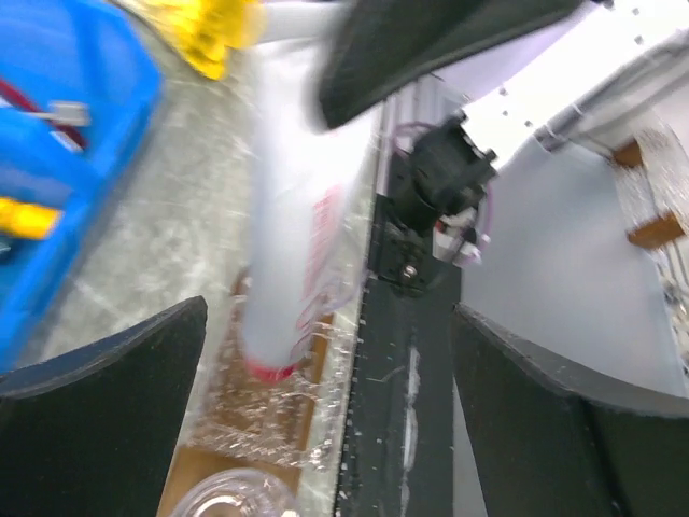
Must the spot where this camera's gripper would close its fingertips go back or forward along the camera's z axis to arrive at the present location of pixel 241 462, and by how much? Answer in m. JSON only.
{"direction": "forward", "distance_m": 0.185}

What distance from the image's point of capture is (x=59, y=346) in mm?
345

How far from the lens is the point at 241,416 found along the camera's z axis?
0.345m

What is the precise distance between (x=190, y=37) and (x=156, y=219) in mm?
212

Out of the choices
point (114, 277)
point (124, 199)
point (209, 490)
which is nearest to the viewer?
point (209, 490)

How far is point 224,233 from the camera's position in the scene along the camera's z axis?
44.1 cm

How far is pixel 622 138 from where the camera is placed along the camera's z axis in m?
0.739

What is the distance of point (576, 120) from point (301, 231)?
2.252ft

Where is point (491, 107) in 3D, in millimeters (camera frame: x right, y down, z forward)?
(138, -143, 389)

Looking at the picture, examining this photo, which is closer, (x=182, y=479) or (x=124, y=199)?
(x=182, y=479)

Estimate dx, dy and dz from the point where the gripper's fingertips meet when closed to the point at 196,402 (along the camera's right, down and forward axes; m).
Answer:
(-0.116, 0.100, 0.199)

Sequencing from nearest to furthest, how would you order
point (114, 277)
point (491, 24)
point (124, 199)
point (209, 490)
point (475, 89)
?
point (491, 24), point (209, 490), point (114, 277), point (124, 199), point (475, 89)

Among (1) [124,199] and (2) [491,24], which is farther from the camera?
(1) [124,199]

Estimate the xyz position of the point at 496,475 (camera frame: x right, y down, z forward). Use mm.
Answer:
(38, 53, 102)

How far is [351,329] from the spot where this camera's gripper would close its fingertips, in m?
0.302

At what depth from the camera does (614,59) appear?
1.131 ft

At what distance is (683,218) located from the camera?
2.060ft

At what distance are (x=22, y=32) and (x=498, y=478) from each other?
0.529m

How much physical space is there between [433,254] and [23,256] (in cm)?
42.0

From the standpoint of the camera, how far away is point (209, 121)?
1.620 feet

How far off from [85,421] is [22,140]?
30.0 cm

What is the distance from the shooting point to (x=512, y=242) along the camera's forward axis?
23.06 inches

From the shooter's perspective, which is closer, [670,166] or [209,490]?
[209,490]

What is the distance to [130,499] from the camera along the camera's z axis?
99 millimetres

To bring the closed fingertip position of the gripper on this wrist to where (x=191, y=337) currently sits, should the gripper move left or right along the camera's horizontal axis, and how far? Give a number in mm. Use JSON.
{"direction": "left", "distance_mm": 43}

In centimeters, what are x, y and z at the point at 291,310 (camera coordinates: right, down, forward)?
(-1.7, 1.6, 13.6)

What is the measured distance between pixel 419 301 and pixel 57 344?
354 millimetres
